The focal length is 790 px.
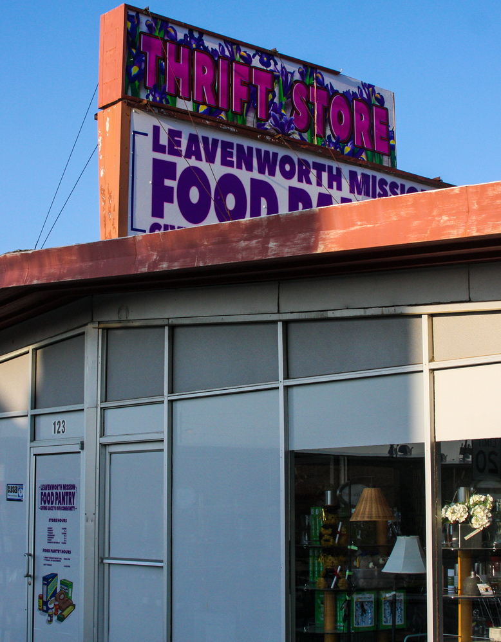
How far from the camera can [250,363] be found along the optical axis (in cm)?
699

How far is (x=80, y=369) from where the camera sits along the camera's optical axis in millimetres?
8570

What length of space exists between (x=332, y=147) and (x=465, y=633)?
6.85 metres

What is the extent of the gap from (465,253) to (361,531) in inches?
91.1

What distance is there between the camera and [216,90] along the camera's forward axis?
962cm

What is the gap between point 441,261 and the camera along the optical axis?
18.8 feet

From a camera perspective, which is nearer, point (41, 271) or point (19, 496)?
point (41, 271)

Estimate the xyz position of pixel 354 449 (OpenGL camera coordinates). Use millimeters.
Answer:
(808, -1003, -6148)

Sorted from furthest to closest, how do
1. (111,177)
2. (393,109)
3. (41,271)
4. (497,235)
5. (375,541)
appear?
1. (393,109)
2. (111,177)
3. (41,271)
4. (375,541)
5. (497,235)

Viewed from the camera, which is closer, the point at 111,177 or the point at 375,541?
the point at 375,541

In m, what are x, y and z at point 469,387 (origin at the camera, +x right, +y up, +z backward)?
(1.55, -0.47, -5.59)

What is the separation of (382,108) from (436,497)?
7.20m

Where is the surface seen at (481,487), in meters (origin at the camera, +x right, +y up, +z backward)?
(1.60, -1.16, -5.50)

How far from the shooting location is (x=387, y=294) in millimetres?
6145

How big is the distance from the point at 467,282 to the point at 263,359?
1.97 metres

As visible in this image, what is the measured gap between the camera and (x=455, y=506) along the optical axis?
562 cm

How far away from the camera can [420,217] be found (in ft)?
17.2

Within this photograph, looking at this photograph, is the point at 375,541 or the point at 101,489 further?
the point at 101,489

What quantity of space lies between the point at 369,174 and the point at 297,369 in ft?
16.9

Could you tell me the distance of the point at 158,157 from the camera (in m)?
8.88

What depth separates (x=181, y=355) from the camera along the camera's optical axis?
7578mm

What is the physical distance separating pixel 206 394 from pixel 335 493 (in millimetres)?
1611

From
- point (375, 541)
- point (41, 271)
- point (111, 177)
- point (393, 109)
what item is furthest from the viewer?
point (393, 109)
